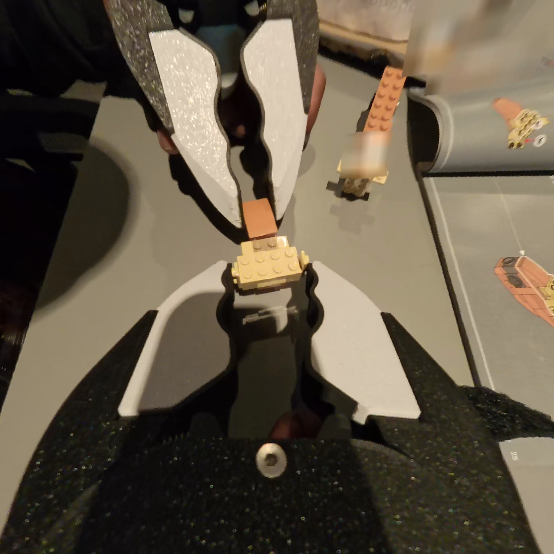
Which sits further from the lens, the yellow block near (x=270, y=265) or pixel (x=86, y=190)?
Pixel (x=86, y=190).

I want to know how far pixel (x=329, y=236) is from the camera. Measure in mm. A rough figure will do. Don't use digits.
One hundred eighty-four millimetres.

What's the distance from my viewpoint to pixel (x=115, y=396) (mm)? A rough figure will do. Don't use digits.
Sixty-two millimetres.

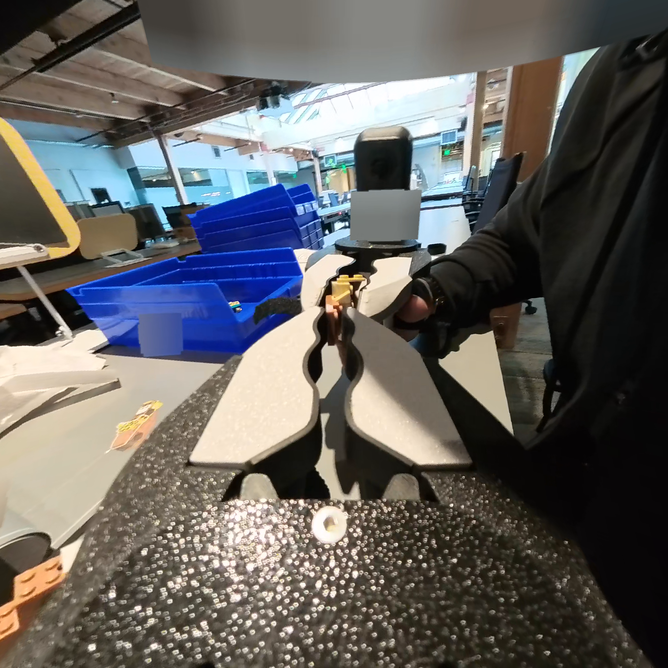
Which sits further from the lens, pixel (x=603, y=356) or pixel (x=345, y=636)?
Pixel (x=603, y=356).

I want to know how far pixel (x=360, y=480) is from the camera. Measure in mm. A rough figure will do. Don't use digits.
One hundred ninety-four millimetres.

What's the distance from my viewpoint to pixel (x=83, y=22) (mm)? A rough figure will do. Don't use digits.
Three thousand four hundred ninety-two millimetres.

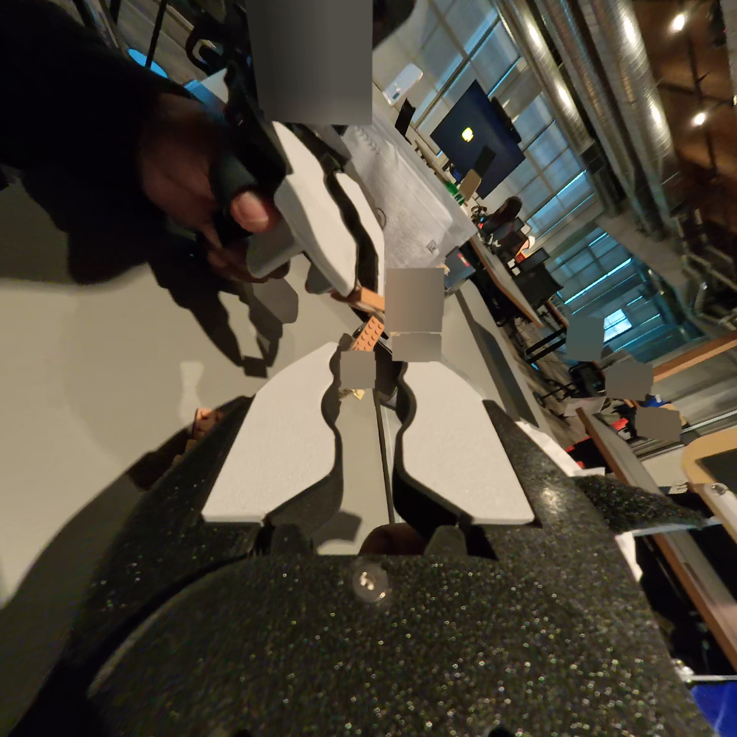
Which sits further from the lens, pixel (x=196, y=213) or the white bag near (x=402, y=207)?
The white bag near (x=402, y=207).

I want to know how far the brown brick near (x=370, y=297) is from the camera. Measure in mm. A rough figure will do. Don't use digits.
One hundred forty-seven millimetres.

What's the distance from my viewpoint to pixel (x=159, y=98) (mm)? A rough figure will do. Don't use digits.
One hundred eighty-two millimetres.

